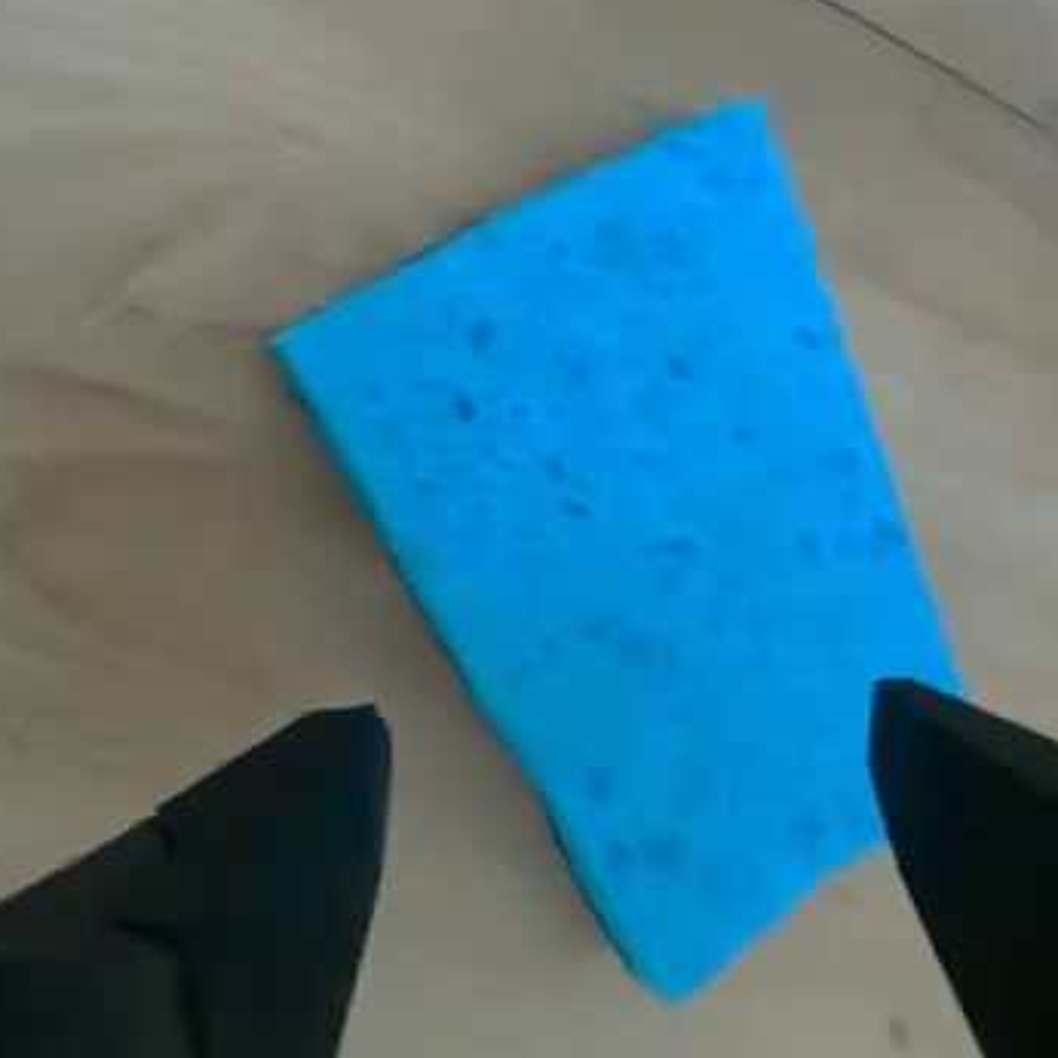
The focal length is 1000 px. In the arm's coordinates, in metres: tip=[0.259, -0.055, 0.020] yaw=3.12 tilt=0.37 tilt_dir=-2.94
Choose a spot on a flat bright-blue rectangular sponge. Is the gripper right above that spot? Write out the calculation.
Flat bright-blue rectangular sponge: at (621, 513)
Where the gripper would land: (562, 662)
Gap right in the image ≈ 0.009 m
Gap up in the image ≈ 0.019 m
Image right, in the arm's axes = (cos(yaw), sin(yaw)) = (cos(3.12), sin(3.12)) = (-1.000, 0.022)
Image up, in the arm's axes = (-sin(yaw), cos(yaw)) = (-0.022, -1.000)
Move = gap right × image right + gap up × image up = 0.009 × (-1.000, 0.022) + 0.019 × (-0.022, -1.000) = (-0.009, -0.019) m
New position = tip + move = (0.259, -0.055) + (-0.009, -0.019) = (0.250, -0.074) m
Distance to move = √((-0.009)² + (-0.019)²) = 0.021 m
Lined up (within 0.02 m)? 0.021 ≥ 0.02, so no
